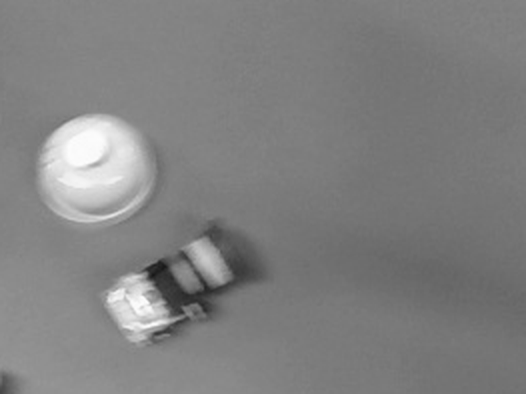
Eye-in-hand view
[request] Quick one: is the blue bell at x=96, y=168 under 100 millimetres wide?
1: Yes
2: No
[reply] 1
